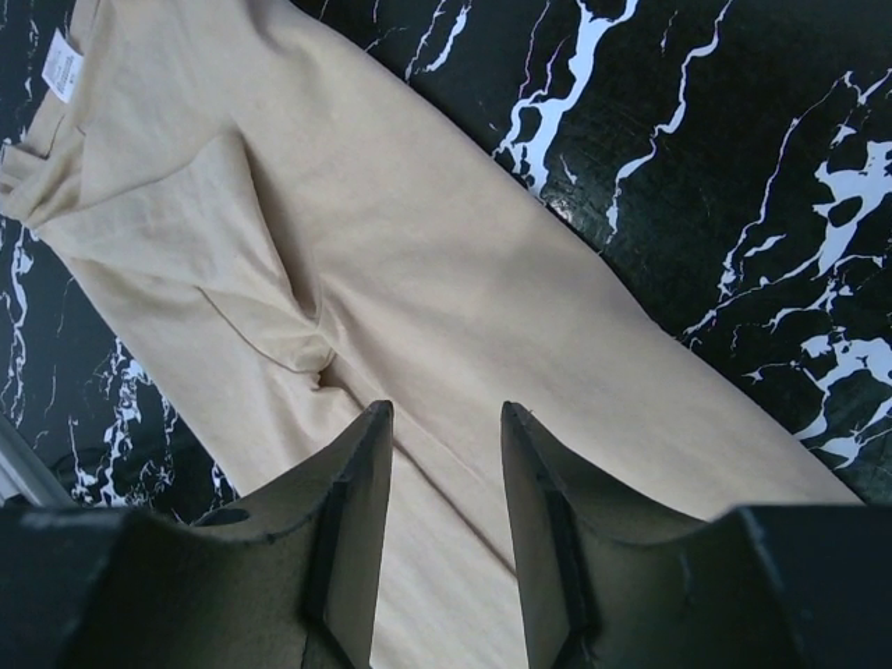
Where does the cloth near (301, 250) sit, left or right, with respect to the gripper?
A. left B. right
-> A
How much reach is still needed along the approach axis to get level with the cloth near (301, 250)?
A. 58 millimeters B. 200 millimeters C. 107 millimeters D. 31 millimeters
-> C
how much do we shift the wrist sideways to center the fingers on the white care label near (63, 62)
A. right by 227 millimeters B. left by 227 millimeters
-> B
